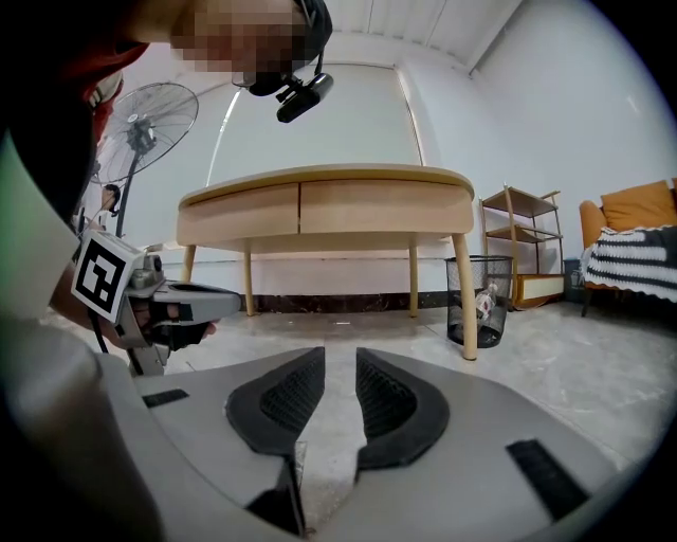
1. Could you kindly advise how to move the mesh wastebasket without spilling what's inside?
Grip the rim, keep it upright
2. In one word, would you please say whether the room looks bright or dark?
Bright
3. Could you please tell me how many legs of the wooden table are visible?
Four legs
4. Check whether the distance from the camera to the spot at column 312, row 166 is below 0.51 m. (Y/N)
Y
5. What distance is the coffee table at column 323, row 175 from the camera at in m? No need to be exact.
0.30 m
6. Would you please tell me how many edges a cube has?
Twelve edges
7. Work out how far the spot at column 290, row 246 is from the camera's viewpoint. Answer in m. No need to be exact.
0.52 m
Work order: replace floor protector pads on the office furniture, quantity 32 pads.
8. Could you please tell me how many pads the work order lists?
The work order lists 32 pads.
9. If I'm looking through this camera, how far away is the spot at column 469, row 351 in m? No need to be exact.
0.31 m
